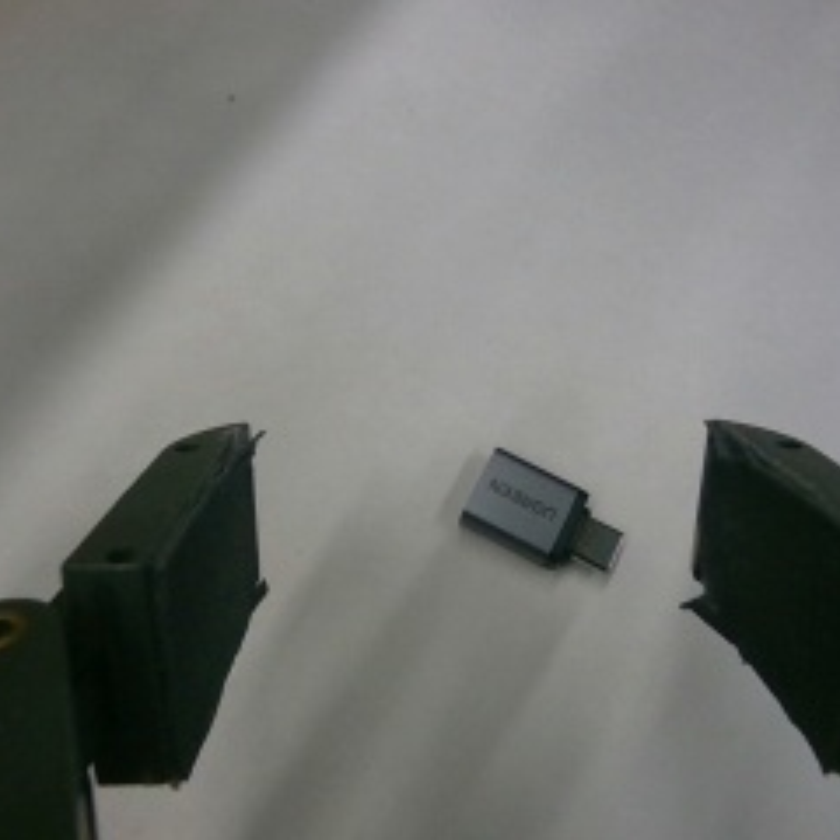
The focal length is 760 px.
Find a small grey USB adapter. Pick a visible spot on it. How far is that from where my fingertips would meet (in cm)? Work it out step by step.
Where the fingertips would meet: at (481, 470), depth ≈ 11.4 cm
Small grey USB adapter: at (526, 512), depth ≈ 12.8 cm
Ahead = object depth − fingertip depth = 12.8 − 11.4 = 1.4 cm
Right of the fingertips ≈ 0.9 cm
Down from the fingertips ≈ 0.8 cm
Distance = √(ahead² + right² + down²) = √(1.4² + 0.9² + 0.8²) = 1.8 cm
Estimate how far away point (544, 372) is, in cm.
14.6
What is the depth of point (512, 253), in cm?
15.7
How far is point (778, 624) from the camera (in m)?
0.082
